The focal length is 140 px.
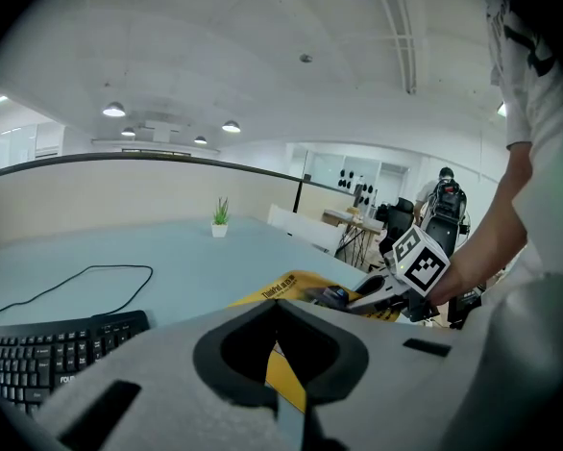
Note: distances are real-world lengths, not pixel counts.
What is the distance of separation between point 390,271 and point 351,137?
3592 millimetres

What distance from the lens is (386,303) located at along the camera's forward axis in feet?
0.651

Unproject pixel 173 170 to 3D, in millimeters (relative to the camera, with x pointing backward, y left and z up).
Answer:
(-465, 423, 219)

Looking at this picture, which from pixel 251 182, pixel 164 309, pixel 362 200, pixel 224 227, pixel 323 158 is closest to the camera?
pixel 164 309

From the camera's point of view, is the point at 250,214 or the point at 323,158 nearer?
the point at 250,214

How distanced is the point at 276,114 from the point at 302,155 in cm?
178.7

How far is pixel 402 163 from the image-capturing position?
3.737 m

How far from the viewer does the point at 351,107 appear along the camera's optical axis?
8.598 feet

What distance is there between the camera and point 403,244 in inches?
8.27

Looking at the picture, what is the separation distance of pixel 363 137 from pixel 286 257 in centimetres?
349.6

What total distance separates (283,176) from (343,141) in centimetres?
294.7

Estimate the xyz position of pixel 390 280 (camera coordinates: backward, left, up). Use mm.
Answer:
(-218, -198, -98)

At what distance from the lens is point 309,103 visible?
10.338 feet

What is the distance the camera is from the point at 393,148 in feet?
7.823

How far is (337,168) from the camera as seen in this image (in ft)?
16.074

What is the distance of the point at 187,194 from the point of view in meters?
0.540

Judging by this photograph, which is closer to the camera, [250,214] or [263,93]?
[250,214]

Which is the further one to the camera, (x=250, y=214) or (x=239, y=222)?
(x=250, y=214)

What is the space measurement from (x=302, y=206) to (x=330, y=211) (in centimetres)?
54.7

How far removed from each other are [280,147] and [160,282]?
5061 millimetres

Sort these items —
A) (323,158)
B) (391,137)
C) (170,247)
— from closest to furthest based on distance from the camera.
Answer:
(170,247)
(391,137)
(323,158)

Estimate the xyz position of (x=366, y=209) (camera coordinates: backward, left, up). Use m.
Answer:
(-4.519, -2.880, 0.557)

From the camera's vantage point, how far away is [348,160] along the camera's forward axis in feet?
15.191
